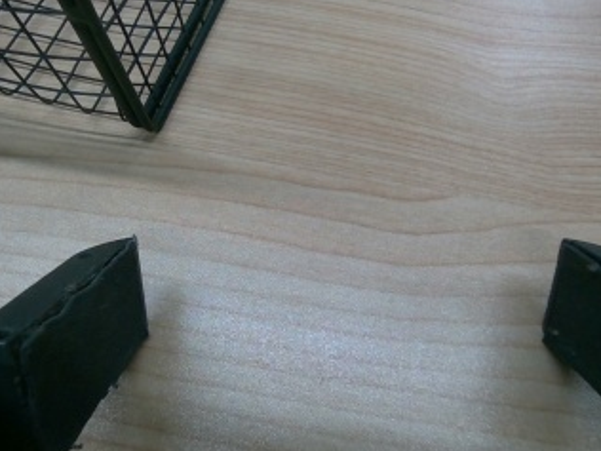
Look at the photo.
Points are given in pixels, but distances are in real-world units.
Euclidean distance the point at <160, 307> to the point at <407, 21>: 0.122 m.
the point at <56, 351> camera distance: 0.060 m.
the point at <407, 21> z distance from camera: 0.142 m.
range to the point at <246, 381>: 0.091 m.
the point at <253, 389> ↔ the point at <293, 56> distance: 0.102 m.
